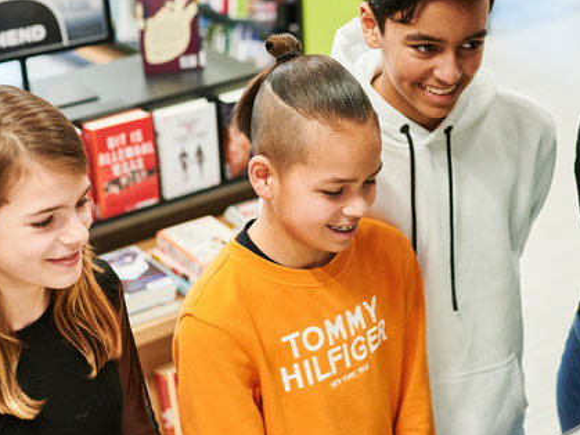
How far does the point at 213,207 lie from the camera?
10.7 feet

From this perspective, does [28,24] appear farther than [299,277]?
Yes

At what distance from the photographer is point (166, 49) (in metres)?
3.13

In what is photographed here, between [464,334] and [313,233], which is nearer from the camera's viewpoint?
[313,233]

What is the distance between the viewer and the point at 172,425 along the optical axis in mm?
3063

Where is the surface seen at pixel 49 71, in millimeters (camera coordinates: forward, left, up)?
(6952, 1476, 898)

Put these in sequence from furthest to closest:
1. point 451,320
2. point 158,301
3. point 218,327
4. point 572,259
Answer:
point 572,259, point 158,301, point 451,320, point 218,327

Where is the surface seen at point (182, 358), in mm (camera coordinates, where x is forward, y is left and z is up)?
(1474, 143, -187)

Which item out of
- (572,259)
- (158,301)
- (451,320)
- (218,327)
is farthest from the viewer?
(572,259)

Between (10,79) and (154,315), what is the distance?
381 cm

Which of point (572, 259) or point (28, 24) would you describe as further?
point (572, 259)

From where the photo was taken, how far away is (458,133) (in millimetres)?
1662

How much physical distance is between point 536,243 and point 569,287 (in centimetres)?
36

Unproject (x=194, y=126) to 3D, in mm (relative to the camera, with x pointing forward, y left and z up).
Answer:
(3053, 259, 248)

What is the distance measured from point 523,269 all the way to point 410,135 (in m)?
2.73

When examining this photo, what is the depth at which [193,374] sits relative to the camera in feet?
4.78

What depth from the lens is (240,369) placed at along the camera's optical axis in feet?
4.76

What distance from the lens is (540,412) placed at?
11.0 ft

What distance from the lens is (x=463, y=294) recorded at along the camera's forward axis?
1707 millimetres

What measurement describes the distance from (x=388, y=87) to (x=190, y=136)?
1470 mm

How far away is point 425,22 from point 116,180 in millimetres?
1661

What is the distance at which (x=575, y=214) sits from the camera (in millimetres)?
4625

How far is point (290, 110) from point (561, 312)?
275cm
